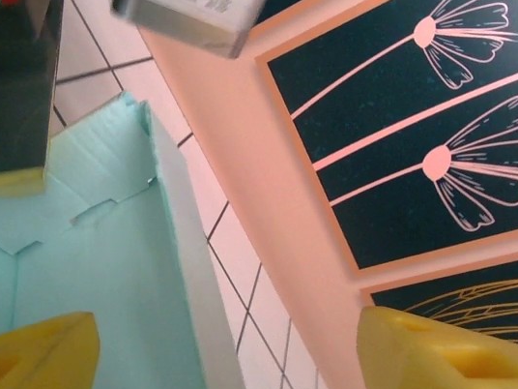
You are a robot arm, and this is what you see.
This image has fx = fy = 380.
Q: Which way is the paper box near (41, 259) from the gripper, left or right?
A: Left
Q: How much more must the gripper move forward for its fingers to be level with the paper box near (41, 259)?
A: 8.3 centimeters
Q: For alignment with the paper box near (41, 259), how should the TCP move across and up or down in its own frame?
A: 9.0 centimeters left, then 4.2 centimeters down
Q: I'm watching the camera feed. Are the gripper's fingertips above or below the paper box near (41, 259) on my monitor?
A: Below
